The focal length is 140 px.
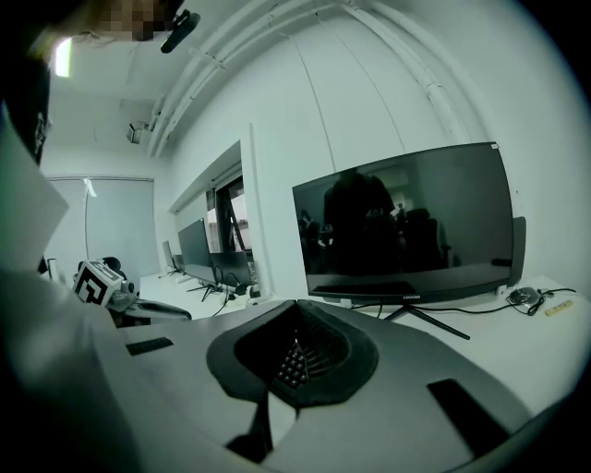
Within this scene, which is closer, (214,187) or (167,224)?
(214,187)

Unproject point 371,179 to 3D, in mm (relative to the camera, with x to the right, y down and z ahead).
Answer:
(195, -134, 320)

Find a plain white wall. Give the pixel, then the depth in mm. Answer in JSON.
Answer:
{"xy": [278, 130], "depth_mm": 716}

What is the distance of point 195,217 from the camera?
1.656 meters

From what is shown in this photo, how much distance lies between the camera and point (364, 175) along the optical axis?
328mm

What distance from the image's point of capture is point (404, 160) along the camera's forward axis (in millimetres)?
270

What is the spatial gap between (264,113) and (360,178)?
2.841ft

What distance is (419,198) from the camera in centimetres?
26.2

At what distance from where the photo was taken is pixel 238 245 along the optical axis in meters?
1.493

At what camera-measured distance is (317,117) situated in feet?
1.956

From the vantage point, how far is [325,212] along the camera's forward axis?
39.6 cm

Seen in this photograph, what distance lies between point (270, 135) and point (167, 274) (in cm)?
217.0

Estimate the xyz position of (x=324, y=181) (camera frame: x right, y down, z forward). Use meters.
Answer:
(0.085, -0.147, 0.389)

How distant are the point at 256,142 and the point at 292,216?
1.863ft

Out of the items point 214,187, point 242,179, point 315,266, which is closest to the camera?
point 315,266

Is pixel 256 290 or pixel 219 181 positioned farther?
pixel 219 181

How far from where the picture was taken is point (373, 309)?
426 millimetres

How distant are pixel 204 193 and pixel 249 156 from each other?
3.398 ft
